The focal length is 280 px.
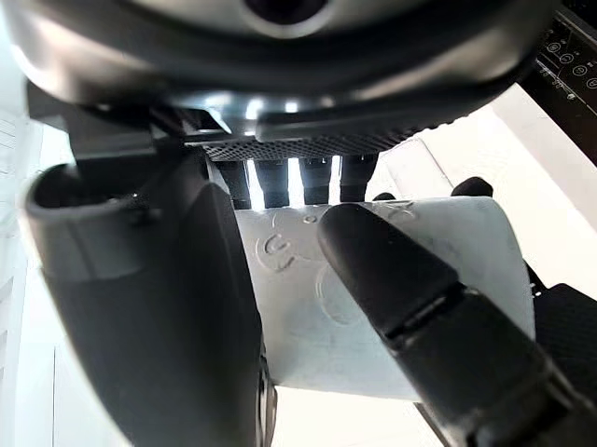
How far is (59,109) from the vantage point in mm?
47

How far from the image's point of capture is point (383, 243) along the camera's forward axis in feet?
0.216

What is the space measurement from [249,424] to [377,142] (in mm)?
78

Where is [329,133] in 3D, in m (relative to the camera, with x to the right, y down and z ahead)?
(0.006, -0.021, 0.063)

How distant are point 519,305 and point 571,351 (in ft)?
0.099

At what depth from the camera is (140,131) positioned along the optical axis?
0.155ft

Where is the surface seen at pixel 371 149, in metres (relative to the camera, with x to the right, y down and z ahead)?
(0.020, -0.023, 0.084)

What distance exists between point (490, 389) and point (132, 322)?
0.197 ft

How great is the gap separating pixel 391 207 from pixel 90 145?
0.082m

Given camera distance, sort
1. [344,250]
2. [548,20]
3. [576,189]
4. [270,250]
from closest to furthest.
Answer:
[548,20], [344,250], [270,250], [576,189]

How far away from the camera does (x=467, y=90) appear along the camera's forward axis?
0.163 feet

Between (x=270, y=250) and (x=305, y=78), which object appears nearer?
(x=305, y=78)

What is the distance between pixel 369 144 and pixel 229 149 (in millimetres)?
39

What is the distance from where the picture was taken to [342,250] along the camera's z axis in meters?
0.071

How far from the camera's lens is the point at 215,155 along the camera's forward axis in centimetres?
8.1

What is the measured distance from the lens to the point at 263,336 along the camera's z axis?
83 millimetres

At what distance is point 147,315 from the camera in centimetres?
4.6

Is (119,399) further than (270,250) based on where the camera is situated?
No

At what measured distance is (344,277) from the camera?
0.226 feet

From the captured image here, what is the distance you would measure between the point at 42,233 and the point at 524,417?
7.9 centimetres

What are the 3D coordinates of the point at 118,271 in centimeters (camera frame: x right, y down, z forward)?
(-2.9, 0.7, 4.4)

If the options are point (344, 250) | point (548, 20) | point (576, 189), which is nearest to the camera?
point (548, 20)

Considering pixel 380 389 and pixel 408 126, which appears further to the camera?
pixel 380 389
